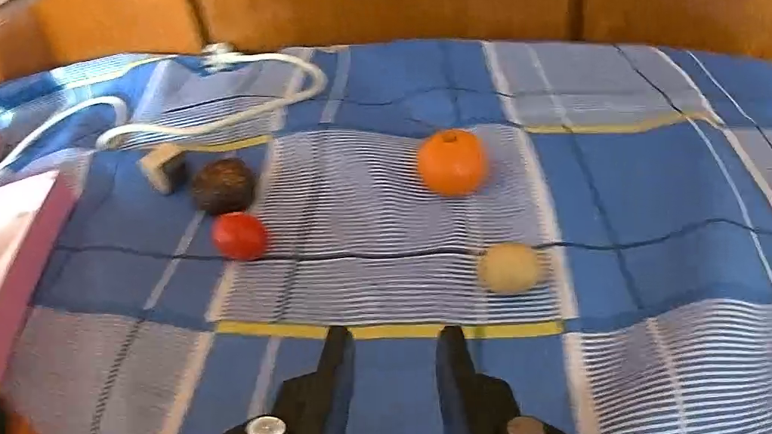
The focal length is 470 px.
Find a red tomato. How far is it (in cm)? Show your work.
Location: (240, 236)
Edges: (240, 211), (240, 260)
Span in pixels = 260 - 211 = 49 px
True span: about 2.7 cm
Distance = focal length * true span / span in pixels = 470 * 2.7 / 49 = 25.9 cm
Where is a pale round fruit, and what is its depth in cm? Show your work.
Location: (508, 268)
Edges: (512, 243), (512, 293)
Span in pixels = 293 - 243 = 50 px
True span: about 2.3 cm
Distance = focal length * true span / span in pixels = 470 * 2.3 / 50 = 21.6 cm
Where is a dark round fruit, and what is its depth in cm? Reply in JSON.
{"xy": [223, 185], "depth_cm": 27.1}
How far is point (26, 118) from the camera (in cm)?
45.7
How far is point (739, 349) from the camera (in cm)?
16.3
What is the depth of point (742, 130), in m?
0.28
